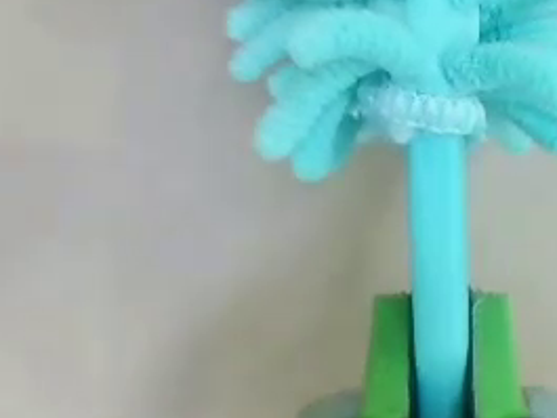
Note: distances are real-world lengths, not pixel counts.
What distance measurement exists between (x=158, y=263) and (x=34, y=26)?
8.6cm

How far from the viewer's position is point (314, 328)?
24.3 cm

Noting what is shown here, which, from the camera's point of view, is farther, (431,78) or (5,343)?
(5,343)

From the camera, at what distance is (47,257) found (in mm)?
242

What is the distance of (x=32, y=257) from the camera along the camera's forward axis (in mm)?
242

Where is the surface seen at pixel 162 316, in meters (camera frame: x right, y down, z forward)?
(-0.038, 0.034, 0.243)

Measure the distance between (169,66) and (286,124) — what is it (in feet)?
0.414

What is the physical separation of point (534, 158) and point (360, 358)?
8.7 cm

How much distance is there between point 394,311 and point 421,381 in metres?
0.015

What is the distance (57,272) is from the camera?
0.242 m

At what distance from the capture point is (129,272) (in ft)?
0.794

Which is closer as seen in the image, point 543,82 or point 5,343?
point 543,82

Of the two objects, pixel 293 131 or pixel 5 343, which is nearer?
pixel 293 131

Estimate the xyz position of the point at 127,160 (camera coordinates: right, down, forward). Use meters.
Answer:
(-0.048, -0.015, 0.239)

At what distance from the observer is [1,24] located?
236 mm

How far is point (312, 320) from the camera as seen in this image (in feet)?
0.797

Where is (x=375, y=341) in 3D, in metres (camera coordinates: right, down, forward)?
(0.016, 0.023, 0.132)

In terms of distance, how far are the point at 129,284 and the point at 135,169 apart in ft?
0.120

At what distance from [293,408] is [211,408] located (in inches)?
1.05

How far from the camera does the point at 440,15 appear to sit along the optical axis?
11.5 cm

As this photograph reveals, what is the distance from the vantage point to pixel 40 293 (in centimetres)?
24.3
